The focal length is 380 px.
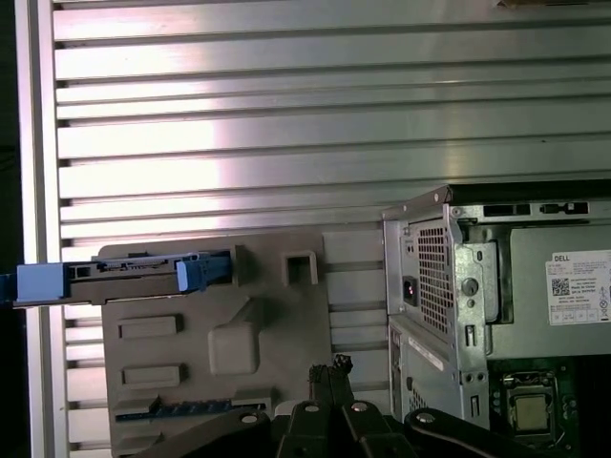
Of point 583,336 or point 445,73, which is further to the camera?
point 445,73

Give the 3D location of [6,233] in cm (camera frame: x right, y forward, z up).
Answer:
(-94.1, 117.3, 0.0)

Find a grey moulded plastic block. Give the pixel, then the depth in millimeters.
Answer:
(234, 348), 227 millimeters

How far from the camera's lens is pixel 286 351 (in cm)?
36.6

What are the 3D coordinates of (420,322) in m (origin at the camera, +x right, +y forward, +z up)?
(0.094, 0.308, -0.073)

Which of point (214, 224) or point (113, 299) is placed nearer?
point (113, 299)

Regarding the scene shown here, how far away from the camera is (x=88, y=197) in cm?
37.4

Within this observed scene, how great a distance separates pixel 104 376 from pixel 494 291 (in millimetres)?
357

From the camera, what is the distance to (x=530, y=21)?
0.39m

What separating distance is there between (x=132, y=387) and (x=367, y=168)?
0.31m

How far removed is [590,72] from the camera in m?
0.39

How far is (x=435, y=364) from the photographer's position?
0.24 m

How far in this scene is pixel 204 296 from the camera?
364 millimetres

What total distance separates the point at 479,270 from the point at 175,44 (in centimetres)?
35.5

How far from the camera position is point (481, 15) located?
384 mm

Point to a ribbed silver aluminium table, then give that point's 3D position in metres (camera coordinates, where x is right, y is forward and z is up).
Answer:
(287,114), at (-0.018, 0.379, 0.119)

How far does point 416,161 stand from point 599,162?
0.623ft

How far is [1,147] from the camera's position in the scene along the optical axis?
107.9cm

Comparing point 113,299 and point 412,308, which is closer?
point 113,299
